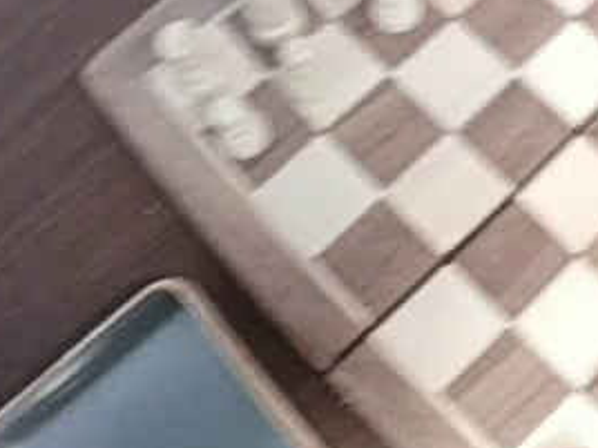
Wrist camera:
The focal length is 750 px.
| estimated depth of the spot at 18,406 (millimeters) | 273 |
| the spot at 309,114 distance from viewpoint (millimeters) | 252 |
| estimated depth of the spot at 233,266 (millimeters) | 246 |
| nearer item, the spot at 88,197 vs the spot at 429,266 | spot at 429,266 |
